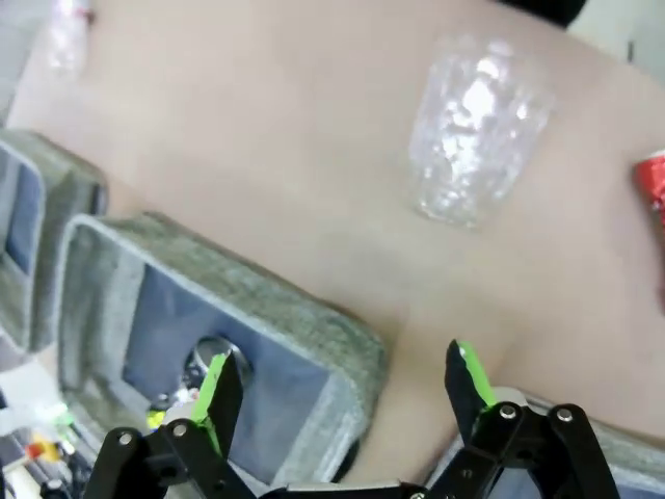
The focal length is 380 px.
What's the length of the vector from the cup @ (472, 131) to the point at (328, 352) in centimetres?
16.5 cm
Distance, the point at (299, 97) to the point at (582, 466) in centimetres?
30.1 cm
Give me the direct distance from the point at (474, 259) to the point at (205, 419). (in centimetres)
21.5 cm
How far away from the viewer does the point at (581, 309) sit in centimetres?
23.4 cm
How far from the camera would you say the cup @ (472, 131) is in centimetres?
22.0 cm
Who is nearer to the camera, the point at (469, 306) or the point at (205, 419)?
The point at (205, 419)
